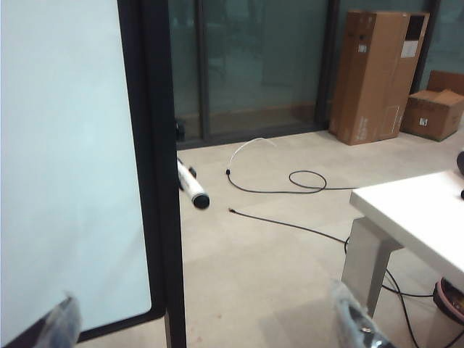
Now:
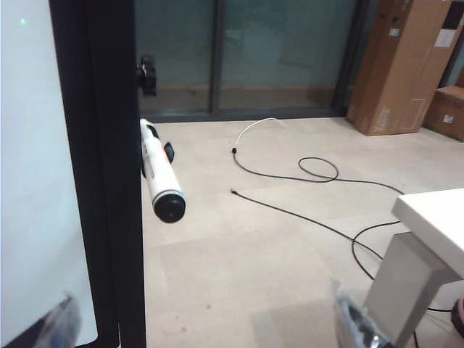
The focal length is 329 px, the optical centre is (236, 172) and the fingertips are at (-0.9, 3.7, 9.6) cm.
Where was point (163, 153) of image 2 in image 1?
[190, 173]
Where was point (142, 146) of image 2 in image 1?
[177, 171]
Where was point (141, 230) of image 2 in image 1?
[180, 226]
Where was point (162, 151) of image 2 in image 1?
[189, 172]
